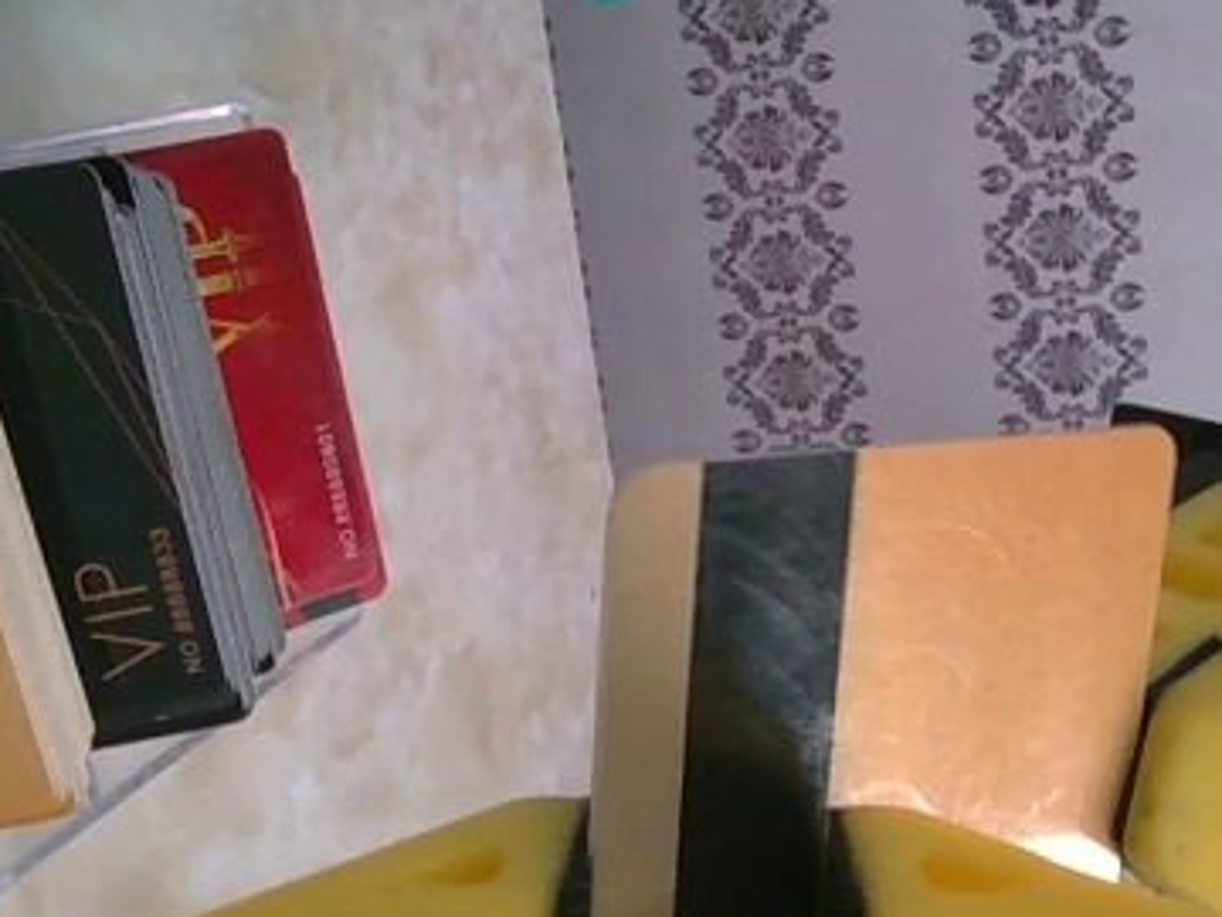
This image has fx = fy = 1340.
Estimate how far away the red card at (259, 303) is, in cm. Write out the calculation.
Actual size ≈ 9.0 cm
Opposite edges: (206, 142), (359, 599)
Size in the image = √((359 − 206)² + (599 − 142)²) = 482 px
Depth = focal length × actual size / size in the image = 1340 × 9.0 / 482 = 25.0 cm
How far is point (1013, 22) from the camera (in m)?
0.597
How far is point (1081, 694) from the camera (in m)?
0.107
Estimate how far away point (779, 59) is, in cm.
62.6
